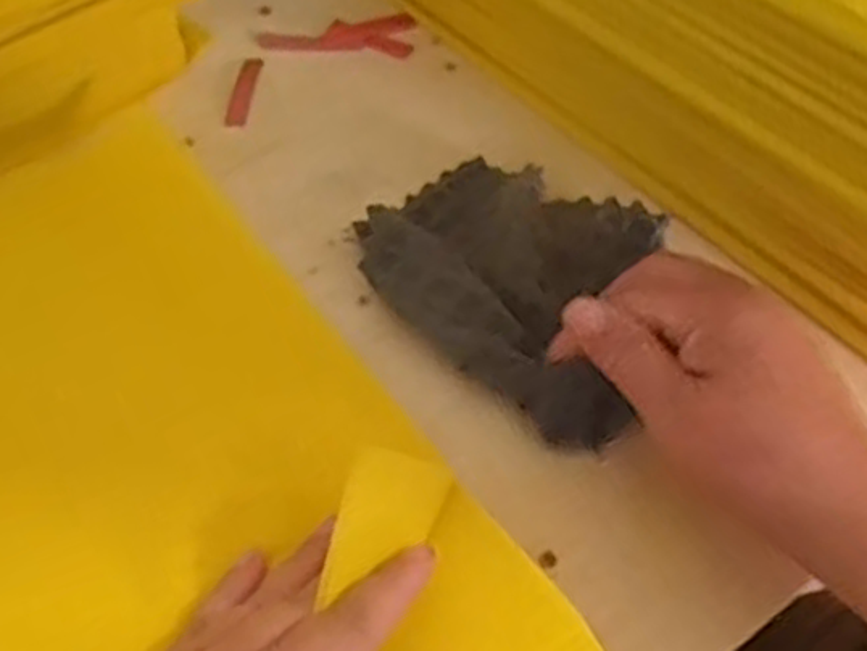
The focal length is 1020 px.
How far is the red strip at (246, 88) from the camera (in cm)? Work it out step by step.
Opposite edges: (253, 58), (232, 127)
Real size ~ 3.6 cm
Size in pixels = sqrt((253 - 232)**2 + (127 - 58)**2) = 72 px
Depth = focal length * real size / size in pixels = 1020 * 3.6 / 72 = 51.0 cm
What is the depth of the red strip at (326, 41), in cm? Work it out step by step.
Opposite edges: (258, 45), (413, 45)
Real size ~ 7.9 cm
Size in pixels = 413 - 258 = 155 px
Depth = focal length * real size / size in pixels = 1020 * 7.9 / 155 = 52.0 cm
